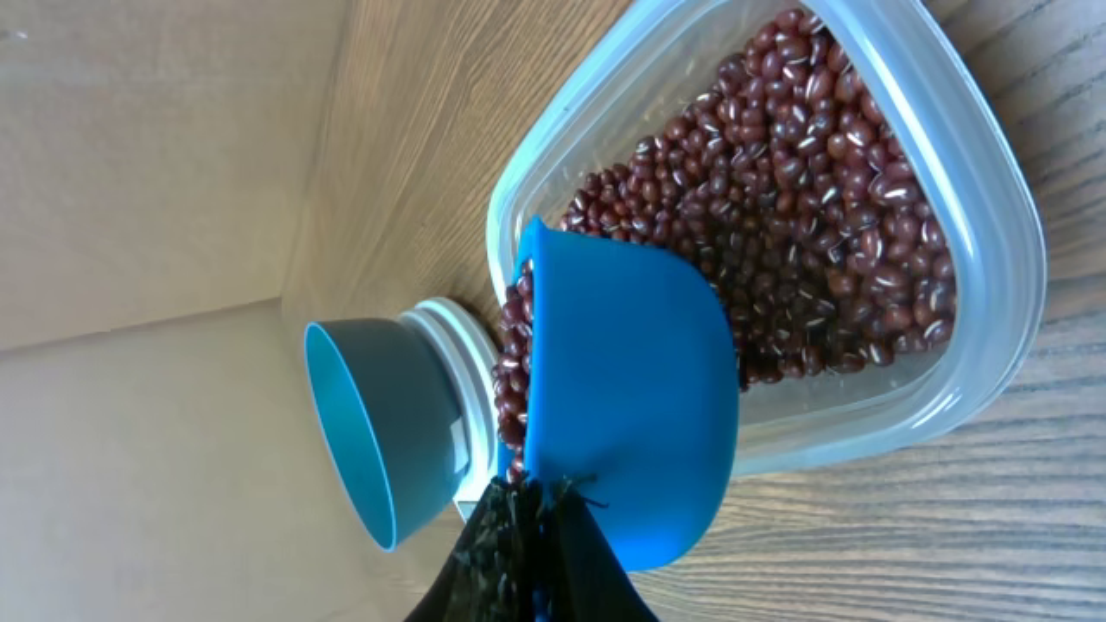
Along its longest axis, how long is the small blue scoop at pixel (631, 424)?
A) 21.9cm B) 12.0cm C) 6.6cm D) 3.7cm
C) 6.6cm
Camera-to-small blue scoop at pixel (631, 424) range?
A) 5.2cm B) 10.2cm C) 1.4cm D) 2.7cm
B) 10.2cm
